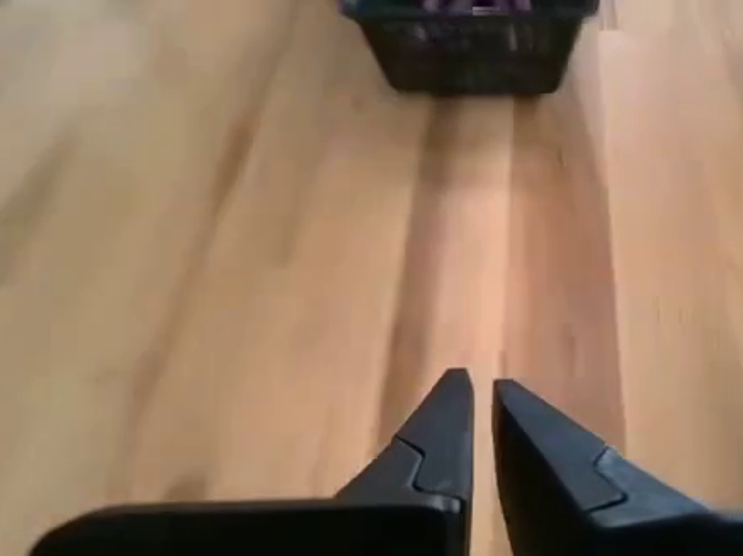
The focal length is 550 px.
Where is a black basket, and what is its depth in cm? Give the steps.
Position in the image: (483, 50)
Edges: (369, 45), (573, 45)
Size in the image = 573 - 369 = 204 px
Physical size ~ 9.2 cm
Depth = focal length * physical size / size in the image = 550 * 9.2 / 204 = 24.8 cm
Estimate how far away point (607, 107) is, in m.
0.267
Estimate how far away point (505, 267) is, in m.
0.226
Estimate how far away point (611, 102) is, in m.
0.269
